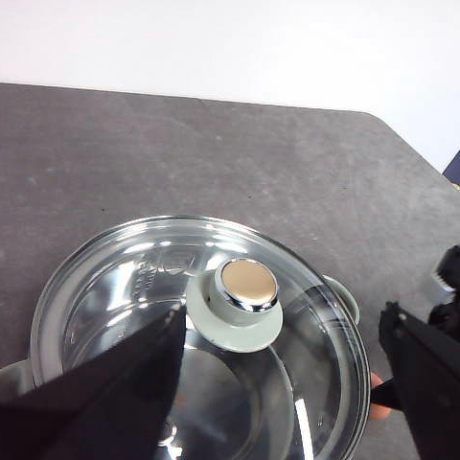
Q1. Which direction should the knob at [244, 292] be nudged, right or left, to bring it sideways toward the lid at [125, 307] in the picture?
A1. left

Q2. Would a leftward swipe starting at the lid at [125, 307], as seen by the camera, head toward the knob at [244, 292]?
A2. no

